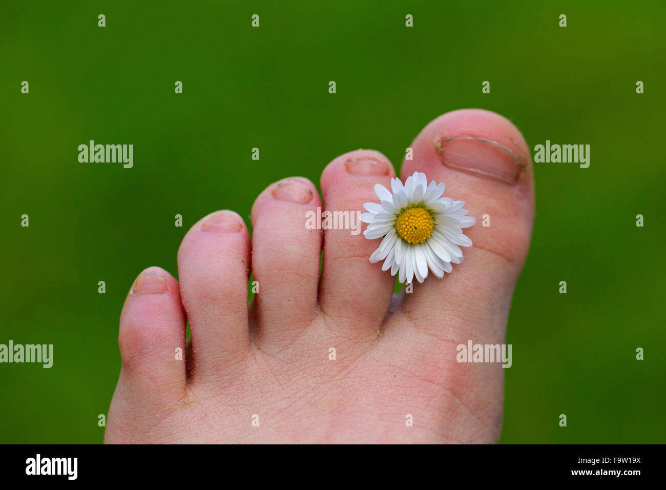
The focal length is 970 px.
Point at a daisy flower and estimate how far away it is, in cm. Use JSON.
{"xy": [416, 228], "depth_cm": 18.9}
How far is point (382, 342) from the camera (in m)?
0.20
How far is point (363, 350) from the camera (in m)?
0.20
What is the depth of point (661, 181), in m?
0.27
